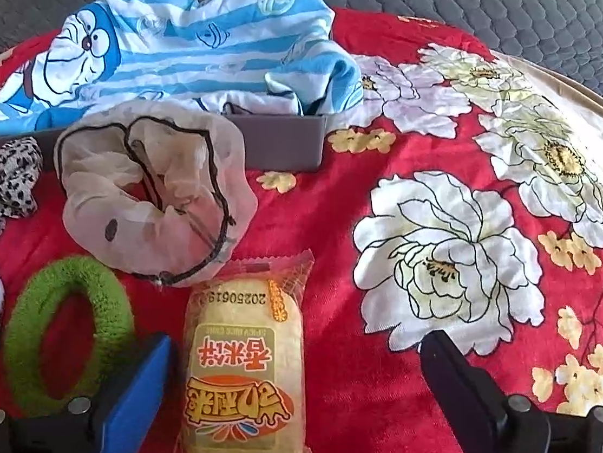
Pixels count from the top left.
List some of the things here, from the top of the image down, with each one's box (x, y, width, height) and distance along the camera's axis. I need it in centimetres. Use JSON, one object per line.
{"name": "beige organza scrunchie", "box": [54, 100, 203, 186], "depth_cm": 14.1}
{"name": "green fuzzy hair tie", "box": [3, 256, 132, 161], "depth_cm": 11.6}

